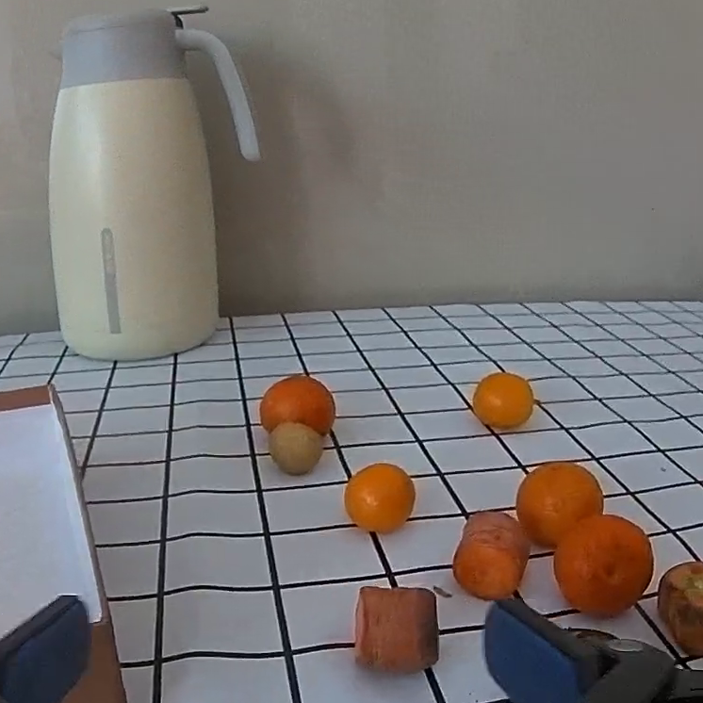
If you ran a tape measure from the lens to each object, which of the cream thermos jug at [137, 192] or the cut carrot chunk at [396, 628] would give the larger reading?
A. the cut carrot chunk B. the cream thermos jug
Answer: B. the cream thermos jug
After the wrist spins the camera 180 degrees about its viewing axis, where does the cream thermos jug at [137, 192] appear, left or right?
A. right B. left
Answer: A. right
If this photo were printed and then turned round through a full circle, which side would the cream thermos jug at [137, 192] be on, right or left?
A. right B. left
Answer: B. left
